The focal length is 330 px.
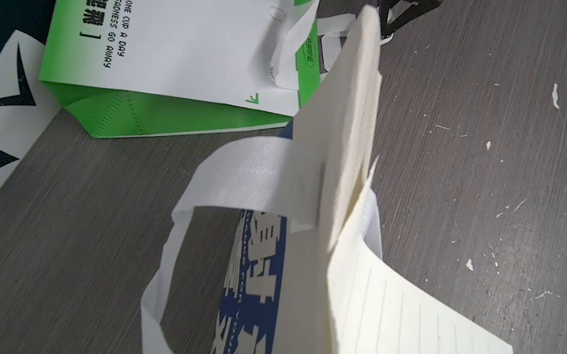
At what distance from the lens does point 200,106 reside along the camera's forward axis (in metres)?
0.358

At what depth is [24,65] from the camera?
407 mm

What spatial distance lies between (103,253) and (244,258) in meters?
0.253

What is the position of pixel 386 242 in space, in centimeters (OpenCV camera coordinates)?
(11.3, 6.6, 34.1)

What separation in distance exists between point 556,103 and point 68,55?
0.533 metres

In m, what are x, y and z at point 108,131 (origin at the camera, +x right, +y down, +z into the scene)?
(-0.195, -0.047, 0.400)

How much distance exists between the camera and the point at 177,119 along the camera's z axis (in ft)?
1.250

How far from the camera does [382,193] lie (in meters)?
0.360

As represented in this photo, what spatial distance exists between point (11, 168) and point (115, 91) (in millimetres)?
202

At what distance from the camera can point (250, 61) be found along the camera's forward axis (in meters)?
0.377

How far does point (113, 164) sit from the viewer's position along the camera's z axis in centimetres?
40.5

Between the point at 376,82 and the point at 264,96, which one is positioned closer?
the point at 376,82

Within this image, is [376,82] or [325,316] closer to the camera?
[325,316]

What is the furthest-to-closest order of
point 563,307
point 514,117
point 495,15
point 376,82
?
1. point 495,15
2. point 514,117
3. point 563,307
4. point 376,82

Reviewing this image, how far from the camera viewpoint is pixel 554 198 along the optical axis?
33.9 centimetres

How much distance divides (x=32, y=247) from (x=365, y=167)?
413 mm

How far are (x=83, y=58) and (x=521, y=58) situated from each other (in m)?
0.495

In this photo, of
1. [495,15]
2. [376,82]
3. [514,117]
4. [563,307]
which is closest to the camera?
[376,82]

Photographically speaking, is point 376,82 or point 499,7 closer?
point 376,82

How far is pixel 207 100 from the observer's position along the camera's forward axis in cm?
34.7

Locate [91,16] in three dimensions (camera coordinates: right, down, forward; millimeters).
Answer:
(-181, -143, 345)

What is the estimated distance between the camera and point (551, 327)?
29.7cm

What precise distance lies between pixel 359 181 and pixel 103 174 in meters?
0.379
